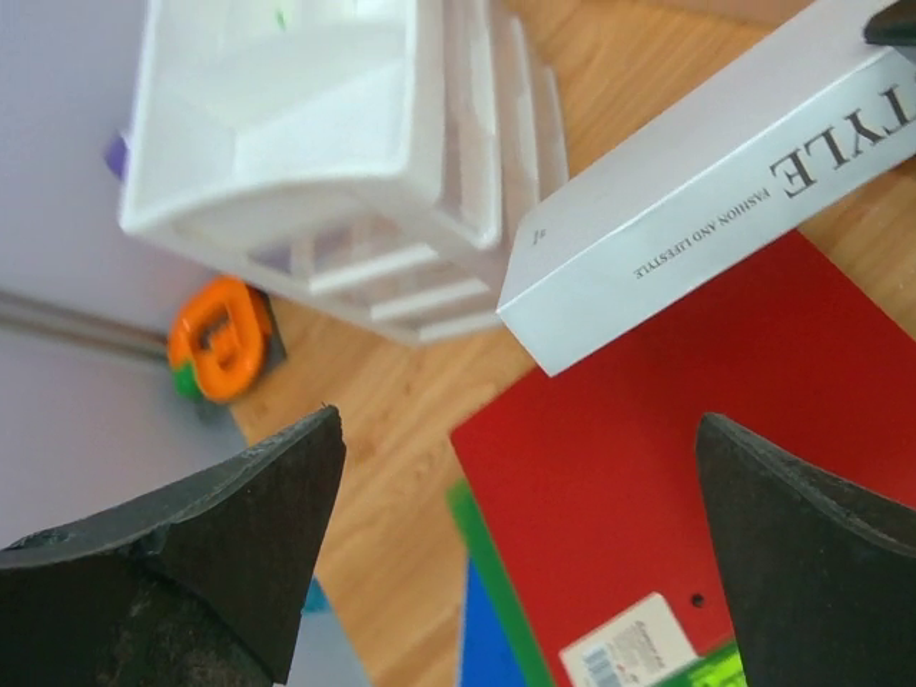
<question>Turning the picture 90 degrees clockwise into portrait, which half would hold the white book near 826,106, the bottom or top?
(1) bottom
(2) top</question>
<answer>(1)</answer>
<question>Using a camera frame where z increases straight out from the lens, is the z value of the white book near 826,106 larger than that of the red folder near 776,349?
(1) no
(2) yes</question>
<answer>(1)</answer>
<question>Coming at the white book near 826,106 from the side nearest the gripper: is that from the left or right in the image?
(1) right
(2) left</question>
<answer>(2)</answer>
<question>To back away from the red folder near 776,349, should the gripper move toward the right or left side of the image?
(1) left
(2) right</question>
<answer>(1)</answer>
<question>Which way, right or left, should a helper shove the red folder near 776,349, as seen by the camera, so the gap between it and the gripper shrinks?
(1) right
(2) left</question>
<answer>(2)</answer>
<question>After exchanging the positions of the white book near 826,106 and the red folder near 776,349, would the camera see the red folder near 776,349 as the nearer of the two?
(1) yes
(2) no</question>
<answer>(1)</answer>
